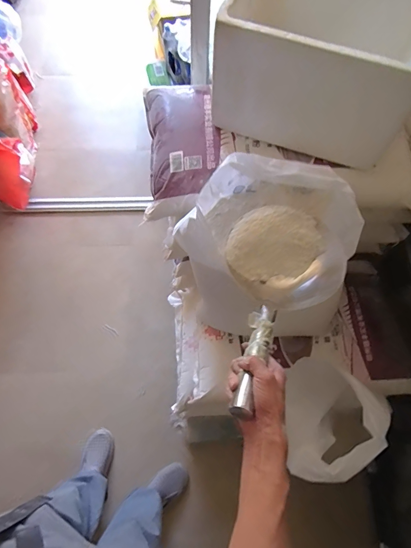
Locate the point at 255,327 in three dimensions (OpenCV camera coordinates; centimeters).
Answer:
(8.6, 9.4, 60.0)

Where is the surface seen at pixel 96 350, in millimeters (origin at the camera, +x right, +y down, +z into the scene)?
(-480, 340, 1536)

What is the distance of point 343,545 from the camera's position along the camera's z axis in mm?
1295

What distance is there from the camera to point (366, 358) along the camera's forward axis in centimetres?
111.2

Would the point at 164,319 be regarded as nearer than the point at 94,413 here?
No

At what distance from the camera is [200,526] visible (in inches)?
46.97

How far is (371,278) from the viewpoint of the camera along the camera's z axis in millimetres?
1357

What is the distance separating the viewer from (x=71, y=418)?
1.384 m

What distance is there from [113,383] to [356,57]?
4.434 feet

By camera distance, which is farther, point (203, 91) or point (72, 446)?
point (72, 446)

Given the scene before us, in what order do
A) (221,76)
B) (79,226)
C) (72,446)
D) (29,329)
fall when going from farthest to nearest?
(79,226) → (29,329) → (72,446) → (221,76)

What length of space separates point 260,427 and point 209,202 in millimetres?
399

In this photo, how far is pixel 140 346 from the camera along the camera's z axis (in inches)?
59.54

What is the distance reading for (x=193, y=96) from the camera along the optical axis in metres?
1.009

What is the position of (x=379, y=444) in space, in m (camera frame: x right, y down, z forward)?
(0.378, 0.370, 0.742)

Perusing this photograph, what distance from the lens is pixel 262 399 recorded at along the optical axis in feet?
1.595

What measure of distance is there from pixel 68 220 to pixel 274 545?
1.630m

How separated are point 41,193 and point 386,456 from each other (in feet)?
6.462

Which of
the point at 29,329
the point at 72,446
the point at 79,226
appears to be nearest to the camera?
the point at 72,446

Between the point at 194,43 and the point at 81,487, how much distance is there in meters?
1.319

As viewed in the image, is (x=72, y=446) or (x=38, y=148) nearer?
(x=72, y=446)

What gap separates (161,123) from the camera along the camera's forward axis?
97.7cm

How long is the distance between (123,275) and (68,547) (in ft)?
3.955
